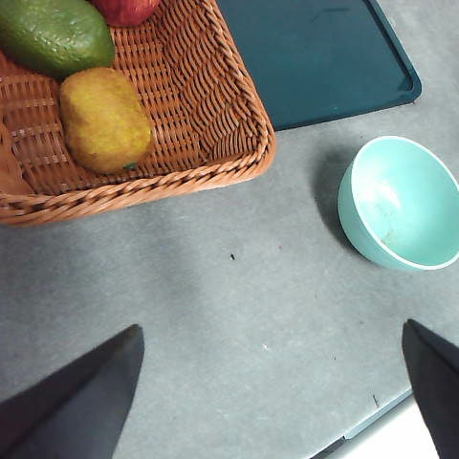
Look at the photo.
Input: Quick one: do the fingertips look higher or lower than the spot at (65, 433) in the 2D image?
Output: Higher
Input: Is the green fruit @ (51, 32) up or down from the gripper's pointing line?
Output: Up
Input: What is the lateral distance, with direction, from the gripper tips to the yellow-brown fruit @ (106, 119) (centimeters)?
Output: 10.6 cm left
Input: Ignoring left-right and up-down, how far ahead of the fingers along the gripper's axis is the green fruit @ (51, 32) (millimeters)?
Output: 197 mm
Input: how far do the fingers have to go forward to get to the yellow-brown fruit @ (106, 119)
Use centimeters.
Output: 17.3 cm
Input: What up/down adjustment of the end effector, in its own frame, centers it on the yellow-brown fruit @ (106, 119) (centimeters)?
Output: 4.1 cm up
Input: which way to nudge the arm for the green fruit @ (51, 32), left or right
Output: Left
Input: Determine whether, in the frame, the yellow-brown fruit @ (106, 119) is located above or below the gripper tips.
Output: Above
